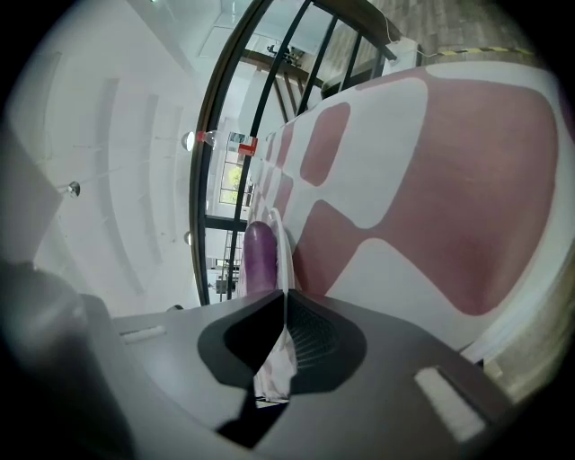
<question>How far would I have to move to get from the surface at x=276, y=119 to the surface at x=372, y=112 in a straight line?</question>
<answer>213.2 cm</answer>
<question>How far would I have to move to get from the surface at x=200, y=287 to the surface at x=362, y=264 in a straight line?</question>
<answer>112.5 cm</answer>
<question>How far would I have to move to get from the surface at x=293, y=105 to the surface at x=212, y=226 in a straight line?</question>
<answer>198.9 cm</answer>
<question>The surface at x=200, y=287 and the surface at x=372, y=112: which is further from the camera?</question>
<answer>the surface at x=200, y=287</answer>
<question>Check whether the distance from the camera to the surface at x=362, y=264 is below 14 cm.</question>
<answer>yes</answer>
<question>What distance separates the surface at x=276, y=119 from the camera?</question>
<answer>163.1 cm</answer>
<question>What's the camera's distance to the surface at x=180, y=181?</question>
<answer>420.6 cm</answer>
